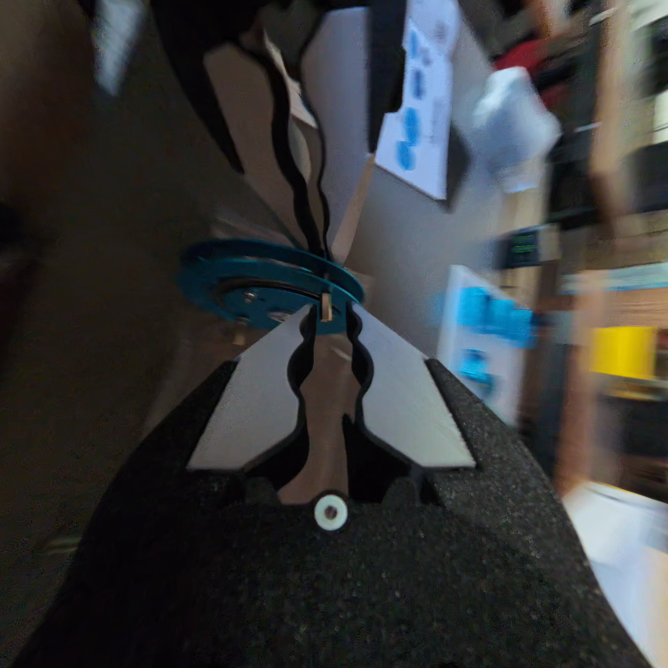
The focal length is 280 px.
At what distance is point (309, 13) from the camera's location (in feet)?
0.34

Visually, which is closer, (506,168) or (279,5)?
(279,5)

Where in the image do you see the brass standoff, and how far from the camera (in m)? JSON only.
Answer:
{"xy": [327, 307], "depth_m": 0.152}

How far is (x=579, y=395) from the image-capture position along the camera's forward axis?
3.281 ft

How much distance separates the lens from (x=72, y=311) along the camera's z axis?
17.3cm

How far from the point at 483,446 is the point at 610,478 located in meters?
2.14

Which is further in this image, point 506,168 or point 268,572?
point 506,168

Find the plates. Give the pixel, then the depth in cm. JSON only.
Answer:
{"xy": [253, 267], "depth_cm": 14.1}

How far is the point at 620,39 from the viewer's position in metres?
1.27

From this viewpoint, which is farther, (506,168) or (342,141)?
(506,168)

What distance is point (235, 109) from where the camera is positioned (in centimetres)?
11.5

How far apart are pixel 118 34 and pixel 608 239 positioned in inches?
190.70

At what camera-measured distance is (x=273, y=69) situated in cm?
10.9

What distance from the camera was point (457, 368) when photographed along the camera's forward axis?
1.478 ft

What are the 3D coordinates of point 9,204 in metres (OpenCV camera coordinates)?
(-0.182, -0.073, 0.157)

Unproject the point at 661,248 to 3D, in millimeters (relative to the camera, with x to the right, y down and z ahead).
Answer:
(3605, -937, 3088)

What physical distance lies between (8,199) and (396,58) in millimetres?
213

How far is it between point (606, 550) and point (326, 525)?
61.8cm

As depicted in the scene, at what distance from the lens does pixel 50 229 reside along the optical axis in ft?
0.55
